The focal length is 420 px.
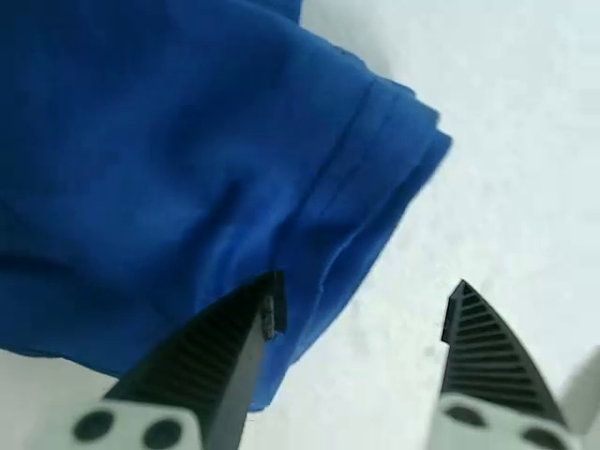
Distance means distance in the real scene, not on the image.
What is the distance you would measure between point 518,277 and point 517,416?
0.365 ft

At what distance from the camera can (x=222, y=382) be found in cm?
8.7

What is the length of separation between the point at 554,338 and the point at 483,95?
4.36 inches

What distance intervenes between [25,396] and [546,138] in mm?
255

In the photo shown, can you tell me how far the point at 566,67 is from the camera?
143mm

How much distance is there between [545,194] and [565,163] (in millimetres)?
13

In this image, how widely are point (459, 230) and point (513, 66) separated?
6.1 centimetres

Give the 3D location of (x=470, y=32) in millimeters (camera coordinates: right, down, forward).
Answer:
(53, -64, 141)

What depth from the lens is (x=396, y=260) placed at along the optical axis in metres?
0.17

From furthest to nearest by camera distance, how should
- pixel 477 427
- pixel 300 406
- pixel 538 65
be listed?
pixel 300 406 > pixel 538 65 > pixel 477 427

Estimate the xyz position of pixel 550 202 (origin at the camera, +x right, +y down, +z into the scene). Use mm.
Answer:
(91, -8, 161)

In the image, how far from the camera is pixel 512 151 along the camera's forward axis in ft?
0.51

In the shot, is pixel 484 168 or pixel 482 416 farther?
pixel 484 168

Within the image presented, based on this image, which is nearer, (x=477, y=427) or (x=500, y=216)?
(x=477, y=427)

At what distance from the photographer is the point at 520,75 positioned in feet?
0.47

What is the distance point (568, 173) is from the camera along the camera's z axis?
0.16 m

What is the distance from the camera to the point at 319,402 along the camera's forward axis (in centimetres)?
20.0

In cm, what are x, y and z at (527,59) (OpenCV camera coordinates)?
(7.3, -5.6, 14.3)

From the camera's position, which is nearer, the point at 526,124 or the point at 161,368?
the point at 161,368

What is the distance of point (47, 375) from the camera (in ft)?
0.65

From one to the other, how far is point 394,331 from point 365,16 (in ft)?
0.41

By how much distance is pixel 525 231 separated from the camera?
0.17 metres

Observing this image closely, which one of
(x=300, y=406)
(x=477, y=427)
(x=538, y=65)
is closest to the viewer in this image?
(x=477, y=427)
